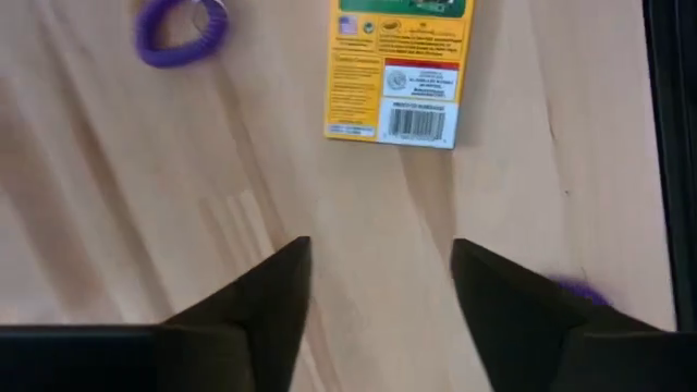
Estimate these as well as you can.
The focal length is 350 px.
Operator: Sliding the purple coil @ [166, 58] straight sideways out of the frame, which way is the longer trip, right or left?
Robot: Right
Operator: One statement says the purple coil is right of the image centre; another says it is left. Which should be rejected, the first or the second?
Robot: The first
